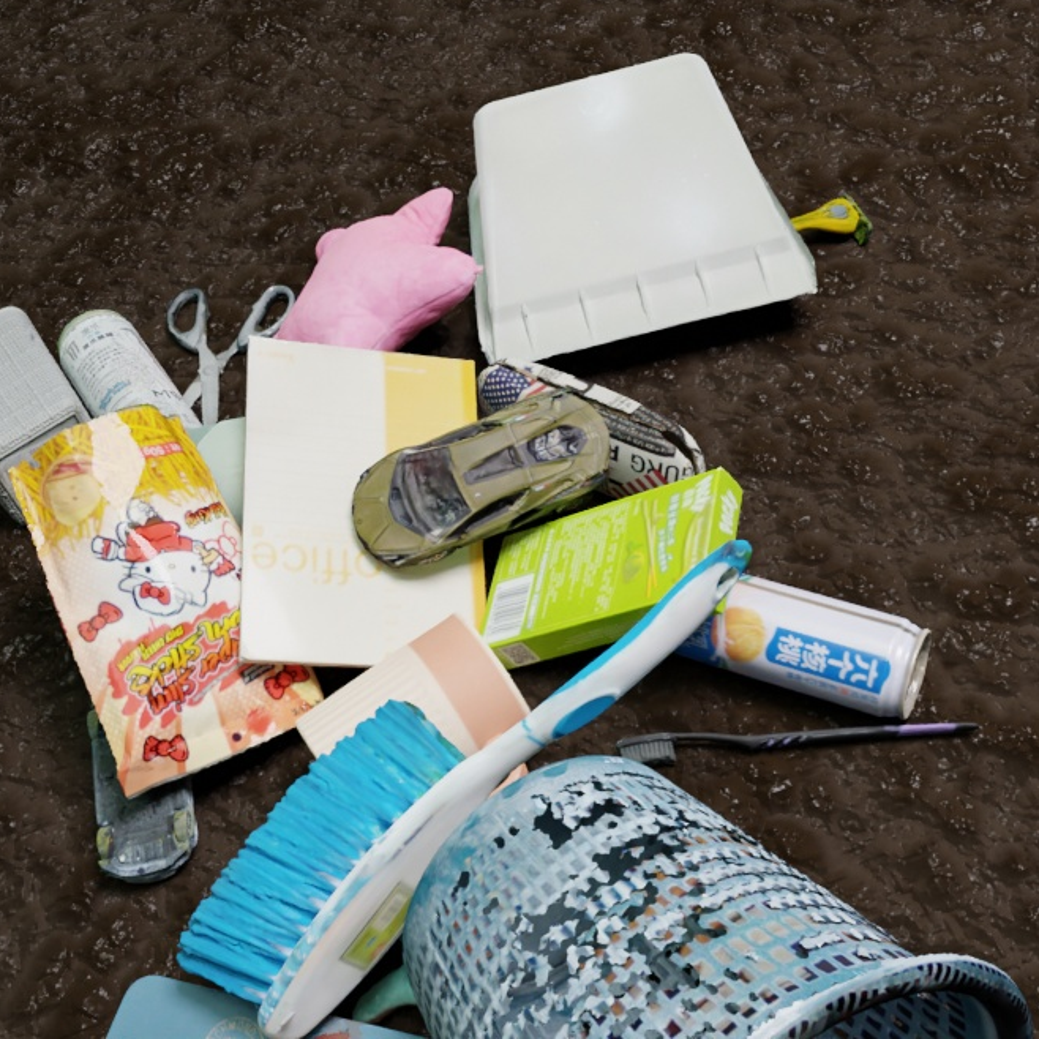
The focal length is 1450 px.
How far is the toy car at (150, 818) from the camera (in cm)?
81.7
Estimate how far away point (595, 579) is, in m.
0.794
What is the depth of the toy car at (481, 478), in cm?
84.2
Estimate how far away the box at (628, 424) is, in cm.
89.9
